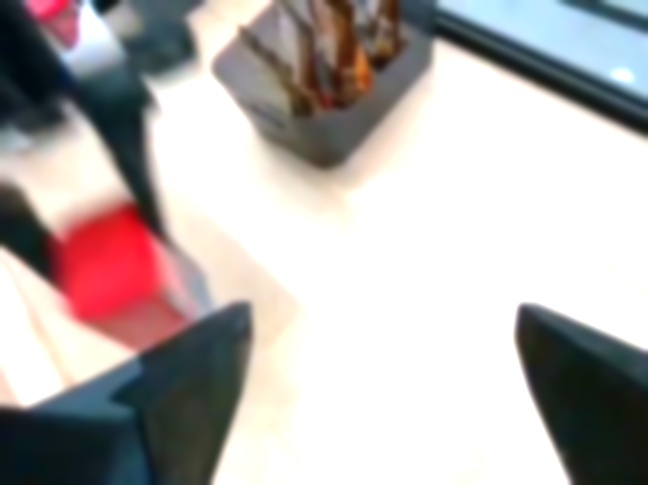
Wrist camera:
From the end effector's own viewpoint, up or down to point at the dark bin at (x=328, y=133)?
up

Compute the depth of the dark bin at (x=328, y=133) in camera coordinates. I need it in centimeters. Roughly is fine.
37

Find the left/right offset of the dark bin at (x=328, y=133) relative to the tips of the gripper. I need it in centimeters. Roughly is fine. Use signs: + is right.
-2

